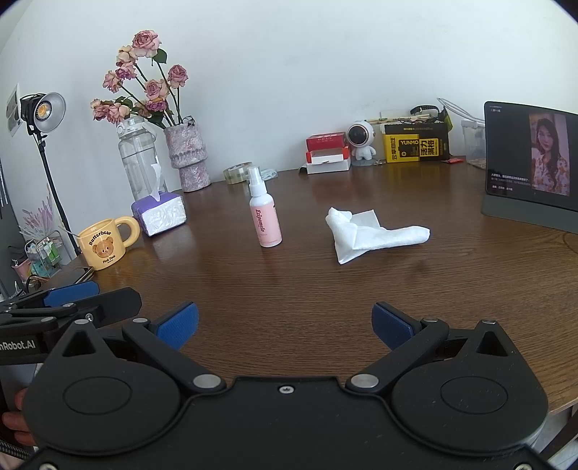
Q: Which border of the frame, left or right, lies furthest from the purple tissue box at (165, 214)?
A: Right
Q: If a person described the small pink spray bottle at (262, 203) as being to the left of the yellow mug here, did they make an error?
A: Yes
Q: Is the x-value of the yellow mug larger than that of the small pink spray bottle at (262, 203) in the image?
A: No
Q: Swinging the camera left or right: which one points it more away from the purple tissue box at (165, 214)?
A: Right
